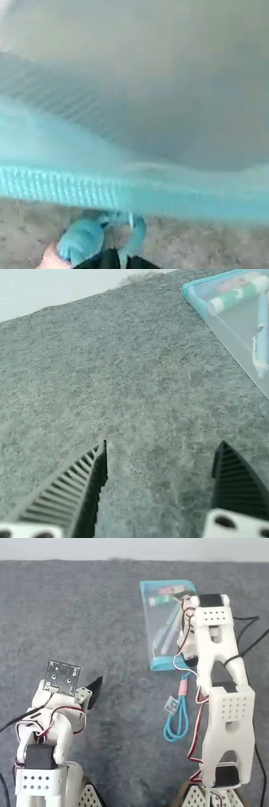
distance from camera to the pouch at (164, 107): 14.0 cm
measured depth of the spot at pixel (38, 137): 14.7 cm
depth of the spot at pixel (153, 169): 14.7 cm
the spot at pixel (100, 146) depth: 14.6 cm
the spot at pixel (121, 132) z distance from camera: 14.4 cm
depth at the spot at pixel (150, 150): 14.5 cm
